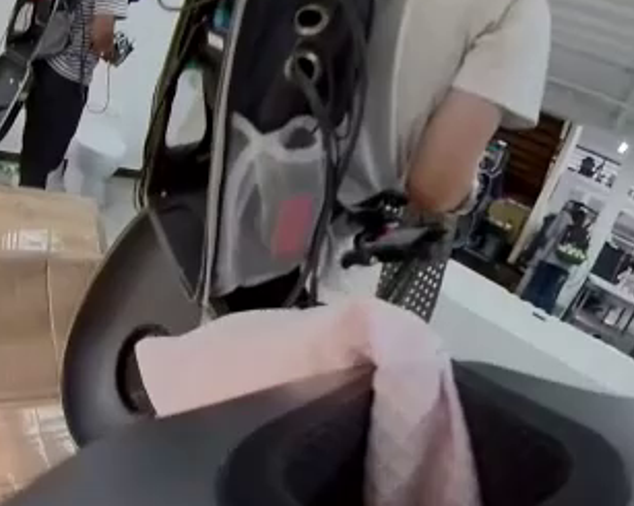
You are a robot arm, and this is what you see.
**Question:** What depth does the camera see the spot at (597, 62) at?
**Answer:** 182 cm

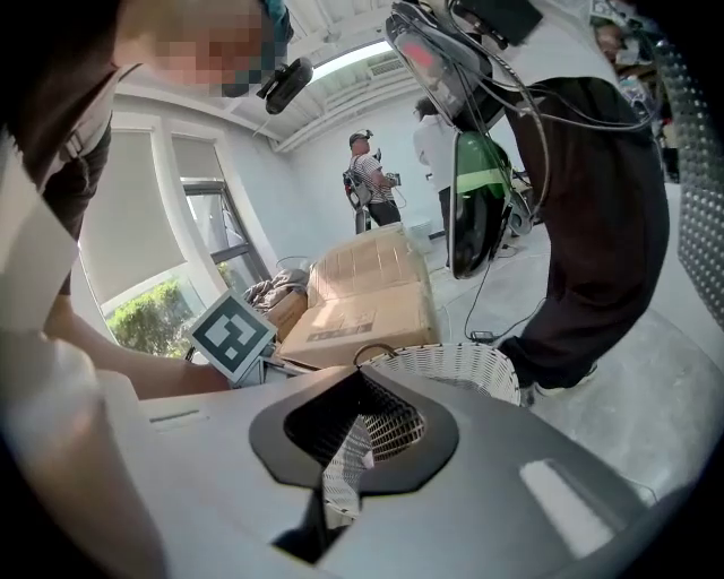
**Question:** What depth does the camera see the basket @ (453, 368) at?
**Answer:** 37 cm

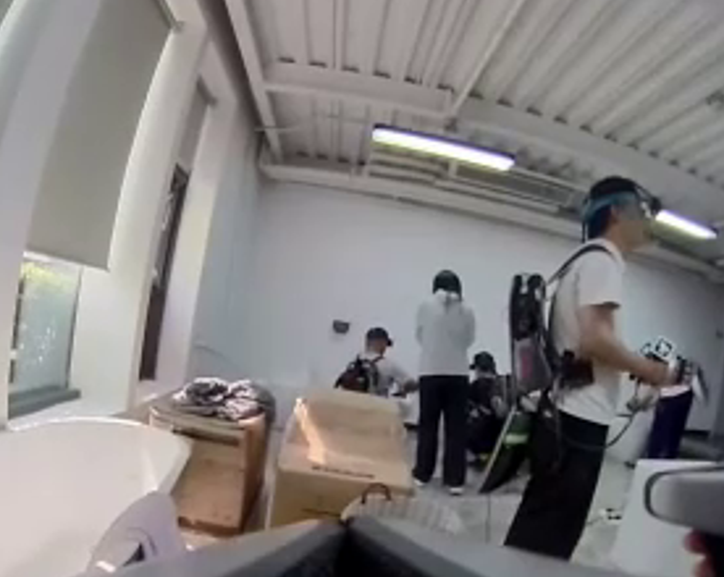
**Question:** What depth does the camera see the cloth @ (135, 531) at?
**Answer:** 55 cm

